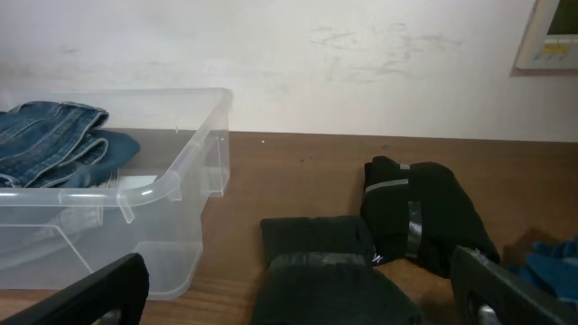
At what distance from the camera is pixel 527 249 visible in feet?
1.091

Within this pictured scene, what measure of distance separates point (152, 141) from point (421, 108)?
495mm

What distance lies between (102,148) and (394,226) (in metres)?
0.377

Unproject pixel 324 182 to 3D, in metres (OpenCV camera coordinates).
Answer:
(0.060, 0.034, 0.461)

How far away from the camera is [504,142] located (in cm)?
58.0

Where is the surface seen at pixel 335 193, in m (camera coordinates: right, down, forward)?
(0.073, 0.048, 0.436)

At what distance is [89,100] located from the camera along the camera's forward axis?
17.13 inches

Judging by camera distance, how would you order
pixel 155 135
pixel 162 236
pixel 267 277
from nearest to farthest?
1. pixel 162 236
2. pixel 267 277
3. pixel 155 135

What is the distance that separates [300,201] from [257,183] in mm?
80

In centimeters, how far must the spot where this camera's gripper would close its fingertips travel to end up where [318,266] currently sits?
18.6

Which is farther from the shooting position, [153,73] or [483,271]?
[153,73]

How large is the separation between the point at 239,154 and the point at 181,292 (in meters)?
0.296

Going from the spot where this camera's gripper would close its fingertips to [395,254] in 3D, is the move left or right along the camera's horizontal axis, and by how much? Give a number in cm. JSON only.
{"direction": "right", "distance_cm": 11.4}

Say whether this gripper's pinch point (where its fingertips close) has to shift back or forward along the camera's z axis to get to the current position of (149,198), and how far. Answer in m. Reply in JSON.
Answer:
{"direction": "forward", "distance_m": 0.111}

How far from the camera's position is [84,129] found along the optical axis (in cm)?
38.3

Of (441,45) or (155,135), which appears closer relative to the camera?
(155,135)

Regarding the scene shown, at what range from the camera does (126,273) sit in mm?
83

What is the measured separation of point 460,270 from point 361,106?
534 millimetres

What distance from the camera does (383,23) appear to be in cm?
50.8

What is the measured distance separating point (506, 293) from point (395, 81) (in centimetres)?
54.7

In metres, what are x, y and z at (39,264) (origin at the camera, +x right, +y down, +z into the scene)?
(-0.219, 0.091, 0.257)

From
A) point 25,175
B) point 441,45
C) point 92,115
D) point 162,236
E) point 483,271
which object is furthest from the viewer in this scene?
point 441,45

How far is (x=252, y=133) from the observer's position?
0.631 metres

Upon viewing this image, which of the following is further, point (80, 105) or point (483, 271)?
point (80, 105)

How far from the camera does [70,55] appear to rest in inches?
23.94

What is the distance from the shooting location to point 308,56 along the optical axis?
551 mm

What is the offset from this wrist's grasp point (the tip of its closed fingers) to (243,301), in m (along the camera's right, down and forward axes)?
(-0.041, 0.099, 0.186)
